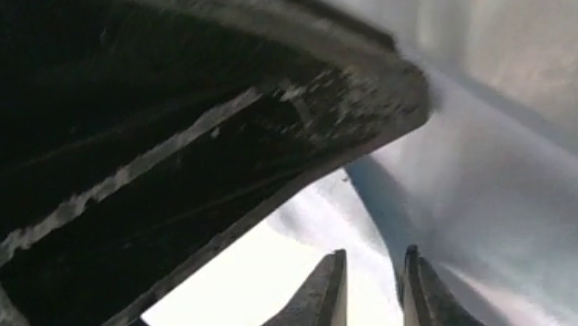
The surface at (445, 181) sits 0.142 m from the camera.
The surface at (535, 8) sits 0.111 m from the camera.
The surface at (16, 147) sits 0.097 m from the camera.
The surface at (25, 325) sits 0.101 m from the camera.
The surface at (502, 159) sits 0.129 m from the camera.
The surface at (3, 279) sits 0.100 m from the camera.
